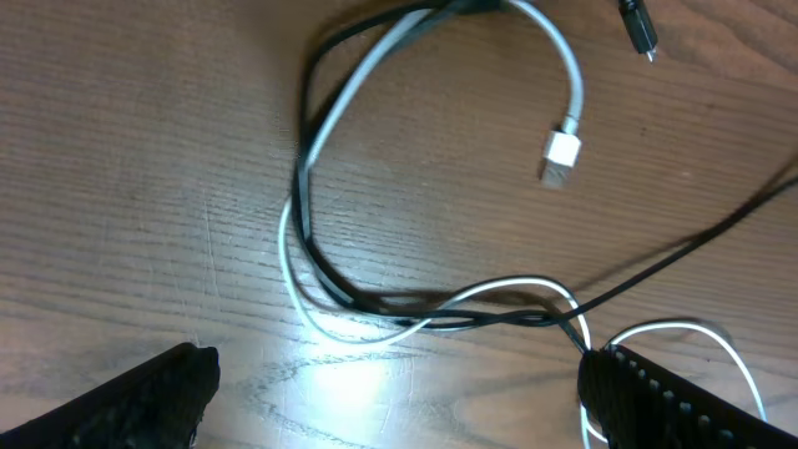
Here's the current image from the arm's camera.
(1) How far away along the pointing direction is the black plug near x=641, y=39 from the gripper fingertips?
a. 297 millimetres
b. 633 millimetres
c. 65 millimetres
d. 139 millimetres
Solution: d. 139 millimetres
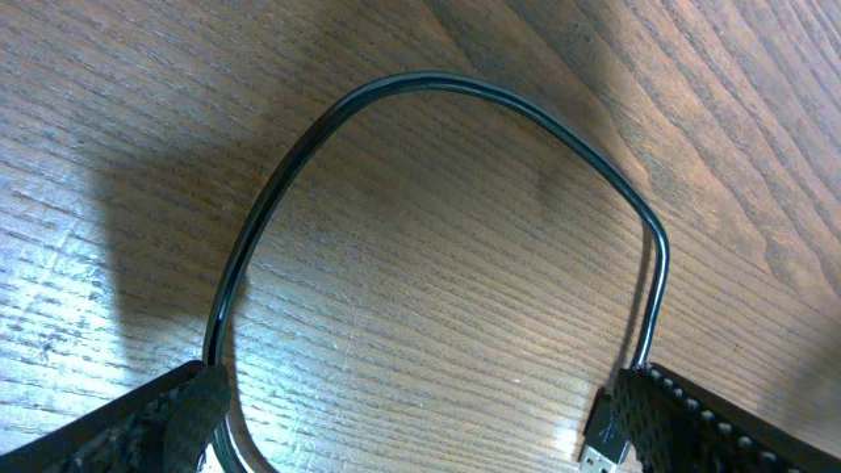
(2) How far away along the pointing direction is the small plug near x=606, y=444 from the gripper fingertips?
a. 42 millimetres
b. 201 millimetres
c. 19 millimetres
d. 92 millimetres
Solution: a. 42 millimetres
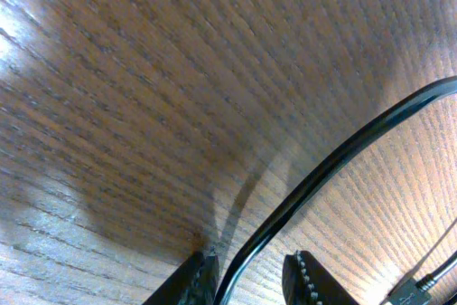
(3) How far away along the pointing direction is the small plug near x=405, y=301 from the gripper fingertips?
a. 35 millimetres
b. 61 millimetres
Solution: b. 61 millimetres
